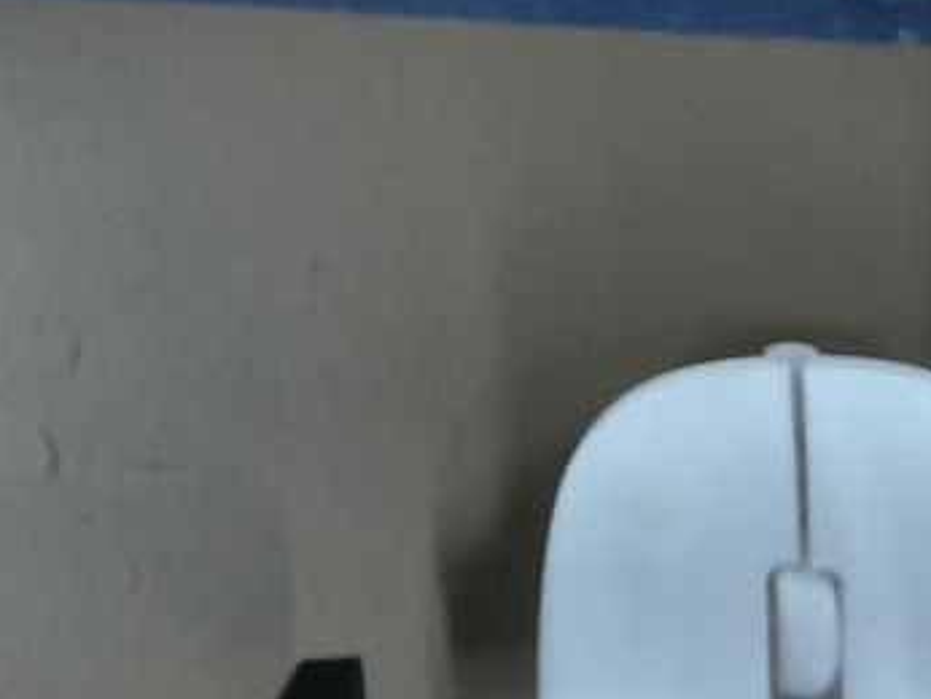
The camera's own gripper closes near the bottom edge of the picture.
Prompt: If the end effector should aim straight at the mouse, what in-plane move is needed (cm)?
Response: 0.5 centimetres to the right, 2.4 centimetres up.

Prompt: What's the camera's distance to the mouse (cm)?
Response: ~13.0 centimetres.

